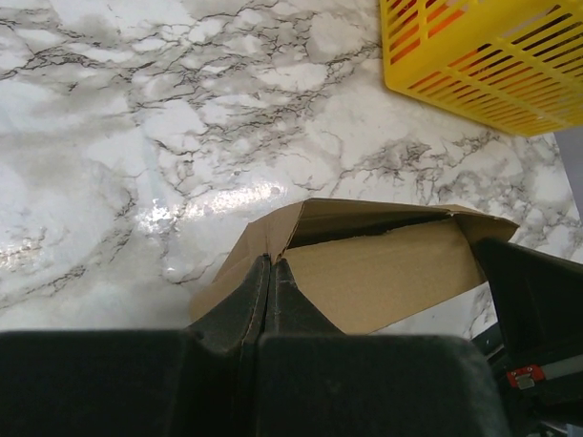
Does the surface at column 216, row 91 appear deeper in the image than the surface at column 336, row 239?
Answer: Yes.
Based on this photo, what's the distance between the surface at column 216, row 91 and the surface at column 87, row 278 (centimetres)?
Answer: I get 16.3 centimeters.
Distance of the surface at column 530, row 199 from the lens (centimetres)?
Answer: Depth: 49.7 centimeters.
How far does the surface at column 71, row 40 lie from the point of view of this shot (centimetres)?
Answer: It's about 24.1 centimeters away.
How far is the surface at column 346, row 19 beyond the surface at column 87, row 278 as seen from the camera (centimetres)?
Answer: I'd say 15.3 centimeters.
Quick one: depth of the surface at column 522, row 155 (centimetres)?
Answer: Roughly 50.6 centimeters.
